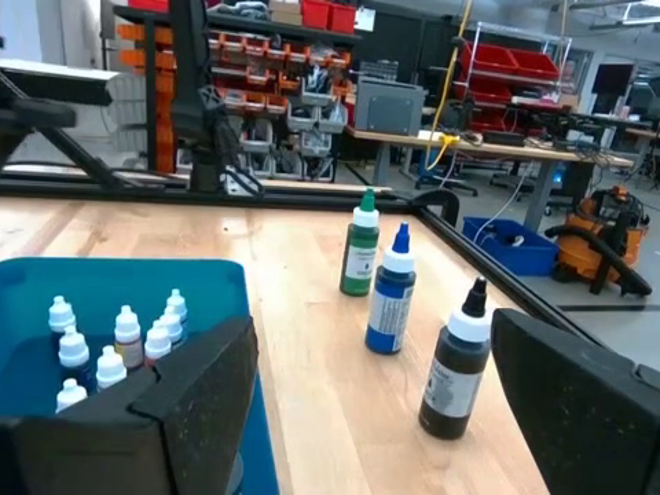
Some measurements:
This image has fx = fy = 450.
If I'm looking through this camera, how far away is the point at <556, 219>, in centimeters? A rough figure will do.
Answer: 340 cm
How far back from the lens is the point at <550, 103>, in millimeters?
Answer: 3401 mm
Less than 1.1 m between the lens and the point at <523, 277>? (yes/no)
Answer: No
